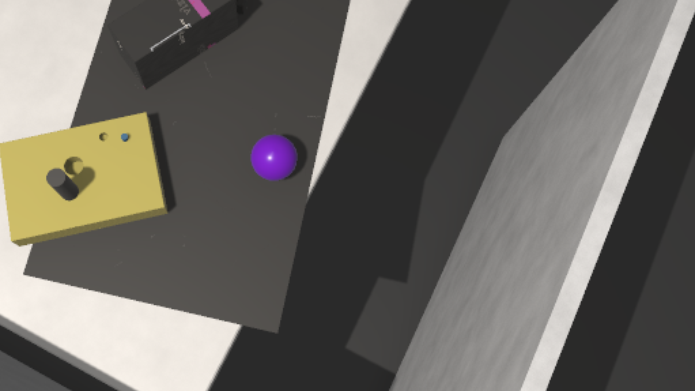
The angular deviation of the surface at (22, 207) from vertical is 90°.
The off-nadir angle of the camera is 15°.
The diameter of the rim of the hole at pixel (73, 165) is 0.024 metres.
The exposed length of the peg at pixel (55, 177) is 0.064 metres.
